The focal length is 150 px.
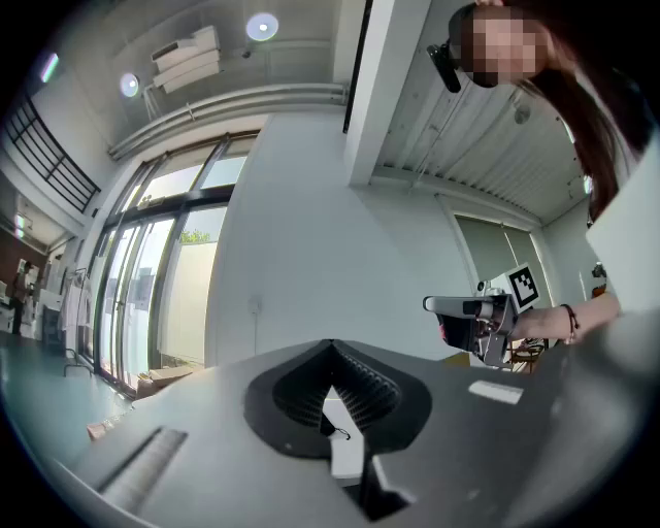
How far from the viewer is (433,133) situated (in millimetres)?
1086

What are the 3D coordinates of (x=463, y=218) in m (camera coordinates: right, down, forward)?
(1.895, -0.639, 1.752)

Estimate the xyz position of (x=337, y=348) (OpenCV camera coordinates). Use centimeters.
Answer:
(0.6, 5.8, 9.7)

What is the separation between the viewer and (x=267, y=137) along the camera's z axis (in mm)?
1763

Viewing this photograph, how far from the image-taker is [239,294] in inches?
39.95

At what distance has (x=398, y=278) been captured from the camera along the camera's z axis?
115.3 centimetres

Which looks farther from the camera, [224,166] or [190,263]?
[224,166]

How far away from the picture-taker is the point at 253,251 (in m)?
1.142

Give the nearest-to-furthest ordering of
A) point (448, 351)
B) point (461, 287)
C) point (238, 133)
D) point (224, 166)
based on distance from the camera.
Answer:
1. point (448, 351)
2. point (461, 287)
3. point (224, 166)
4. point (238, 133)

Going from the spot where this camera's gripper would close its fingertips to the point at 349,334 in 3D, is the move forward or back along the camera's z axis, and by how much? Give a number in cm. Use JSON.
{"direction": "forward", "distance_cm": 87.1}

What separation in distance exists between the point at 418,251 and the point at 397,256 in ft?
0.755

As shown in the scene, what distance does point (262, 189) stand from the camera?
1377 mm

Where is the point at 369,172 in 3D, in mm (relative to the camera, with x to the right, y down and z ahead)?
(379, -857, 1325)

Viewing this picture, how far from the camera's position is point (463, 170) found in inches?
56.35

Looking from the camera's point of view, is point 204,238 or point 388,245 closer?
point 388,245

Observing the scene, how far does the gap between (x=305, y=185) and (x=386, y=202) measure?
2.670 feet

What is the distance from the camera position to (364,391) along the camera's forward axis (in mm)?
70

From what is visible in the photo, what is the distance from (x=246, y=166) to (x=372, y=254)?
1669 mm

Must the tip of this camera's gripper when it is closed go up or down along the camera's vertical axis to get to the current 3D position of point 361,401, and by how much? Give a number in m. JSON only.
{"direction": "down", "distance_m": 0.028}

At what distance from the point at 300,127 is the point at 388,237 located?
219.4 cm

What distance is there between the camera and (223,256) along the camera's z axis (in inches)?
42.97

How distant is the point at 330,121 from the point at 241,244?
8.297ft

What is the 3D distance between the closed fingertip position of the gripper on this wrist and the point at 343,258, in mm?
1076

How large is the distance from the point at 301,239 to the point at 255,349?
0.862 metres

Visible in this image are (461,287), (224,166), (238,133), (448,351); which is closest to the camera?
(448,351)

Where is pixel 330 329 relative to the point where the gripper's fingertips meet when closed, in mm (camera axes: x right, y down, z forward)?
(-2, 389, 875)
